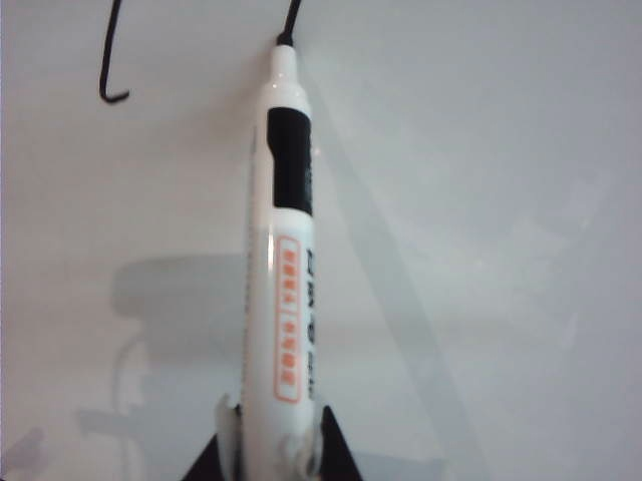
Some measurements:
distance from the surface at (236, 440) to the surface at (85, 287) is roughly 17 cm
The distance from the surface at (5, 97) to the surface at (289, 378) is 18 cm.
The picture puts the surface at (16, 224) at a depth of 22 cm.
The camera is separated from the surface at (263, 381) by 9 cm.
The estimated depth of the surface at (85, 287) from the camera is 22 cm.
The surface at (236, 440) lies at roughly 9 cm from the camera.
